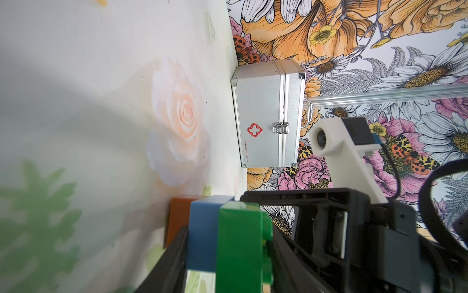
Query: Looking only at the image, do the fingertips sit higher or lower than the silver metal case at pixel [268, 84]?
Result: lower
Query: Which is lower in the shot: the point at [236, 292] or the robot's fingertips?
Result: the point at [236, 292]
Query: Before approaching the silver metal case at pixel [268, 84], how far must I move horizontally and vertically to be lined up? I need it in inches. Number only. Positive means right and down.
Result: [3.5, -1.1]
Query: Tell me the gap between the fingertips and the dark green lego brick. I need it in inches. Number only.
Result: 1.1
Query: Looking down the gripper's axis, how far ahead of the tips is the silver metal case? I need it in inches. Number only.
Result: 12.6
